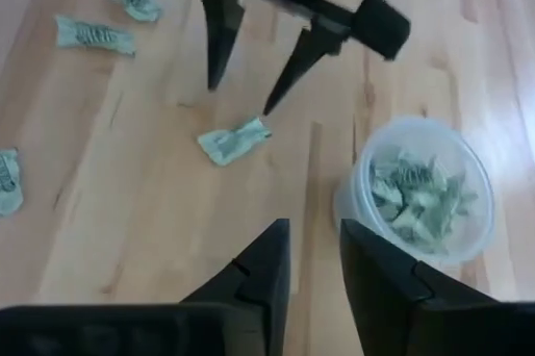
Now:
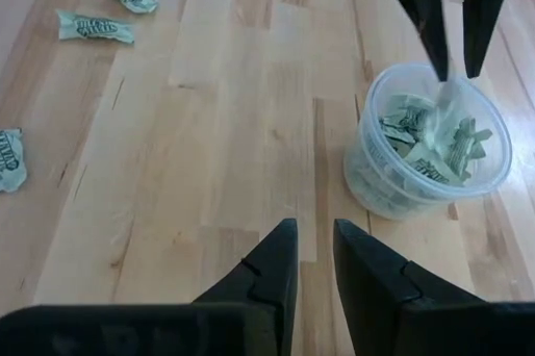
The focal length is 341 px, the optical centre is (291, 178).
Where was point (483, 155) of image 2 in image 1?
[467, 214]
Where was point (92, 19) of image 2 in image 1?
[92, 27]
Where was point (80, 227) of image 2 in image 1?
[75, 252]
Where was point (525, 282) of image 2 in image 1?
hidden
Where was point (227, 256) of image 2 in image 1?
hidden
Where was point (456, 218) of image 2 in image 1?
hidden
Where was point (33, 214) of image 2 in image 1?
[30, 238]
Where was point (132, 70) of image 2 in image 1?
[131, 84]
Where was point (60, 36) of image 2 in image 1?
[59, 43]
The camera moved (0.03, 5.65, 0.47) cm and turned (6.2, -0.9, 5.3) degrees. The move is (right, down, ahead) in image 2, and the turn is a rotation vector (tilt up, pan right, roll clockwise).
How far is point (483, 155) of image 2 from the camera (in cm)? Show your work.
Same point in image 1: (467, 214)
Lens distortion: small
Without the rotation = (467, 214) rotated by (-6.2, 0.9, -5.3) degrees = (481, 235)
Parallax in y = 235 - 155 = 80 px
Pixels from centre = 235 - 178 = 57 px
Depth = (focal length * move down - pixels from centre * move ahead) / parallax = (341 * 5.65 - 57 * 0.47) / 80 = (1926.65 - 26.79) / 80 = 1899.86 / 80 = 23.7 cm
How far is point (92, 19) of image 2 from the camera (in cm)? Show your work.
Same point in image 1: (92, 27)
Lens distortion: small
Without the rotation = (92, 27) rotated by (-6.2, 0.9, -5.3) degrees = (96, 88)
Parallax in y = 88 - 19 = 69 px
Pixels from centre = 88 - 178 = -90 px
Depth = (focal length * move down - pixels from centre * move ahead) / parallax = (341 * 5.65 - (-90) * 0.47) / 69 = (1926.65 - (-42.3)) / 69 = 1968.95 / 69 = 28.5 cm
